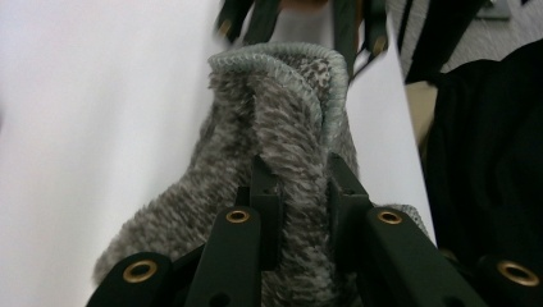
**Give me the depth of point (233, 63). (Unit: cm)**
9.5

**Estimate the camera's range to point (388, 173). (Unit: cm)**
20.2

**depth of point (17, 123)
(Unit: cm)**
21.8

